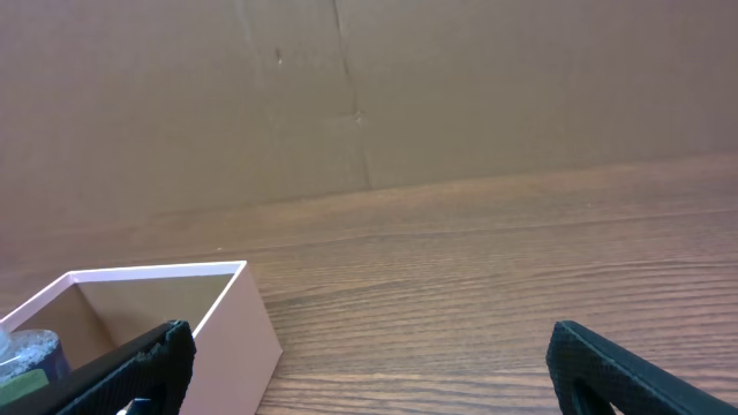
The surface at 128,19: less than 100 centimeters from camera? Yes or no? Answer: Yes.
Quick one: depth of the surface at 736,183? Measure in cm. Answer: Somewhere near 46.3 centimeters.
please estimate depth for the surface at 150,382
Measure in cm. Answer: That's 7.9 centimeters.
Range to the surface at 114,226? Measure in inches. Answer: Roughly 28.2 inches from the viewpoint.
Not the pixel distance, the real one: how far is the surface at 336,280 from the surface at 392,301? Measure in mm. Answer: That's roughly 81 millimeters.
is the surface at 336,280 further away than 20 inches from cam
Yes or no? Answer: No.
